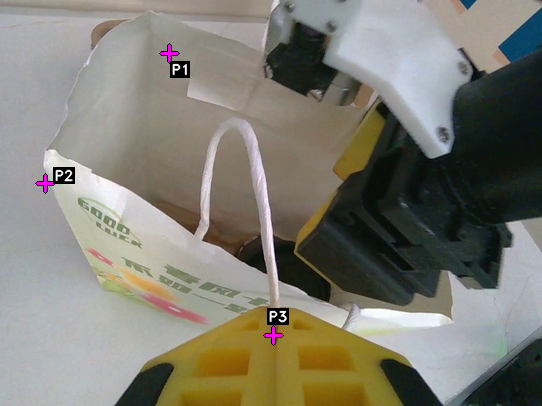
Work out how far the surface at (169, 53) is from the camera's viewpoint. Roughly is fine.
Approximately 22 centimeters
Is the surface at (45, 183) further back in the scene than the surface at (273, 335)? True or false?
True
